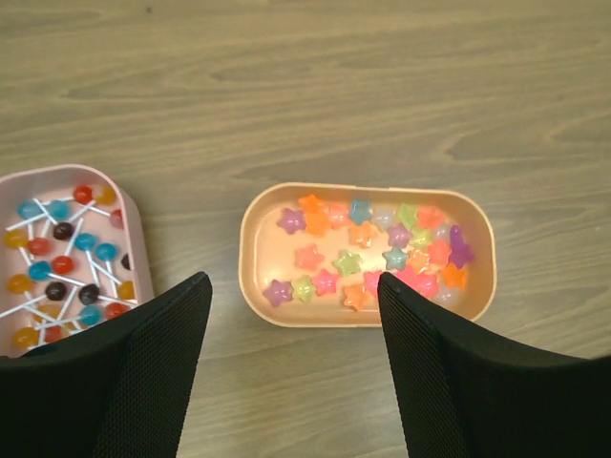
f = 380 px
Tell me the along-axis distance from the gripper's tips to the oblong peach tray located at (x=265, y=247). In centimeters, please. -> Close to 10.4 centimeters.
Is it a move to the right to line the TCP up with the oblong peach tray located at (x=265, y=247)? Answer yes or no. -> No
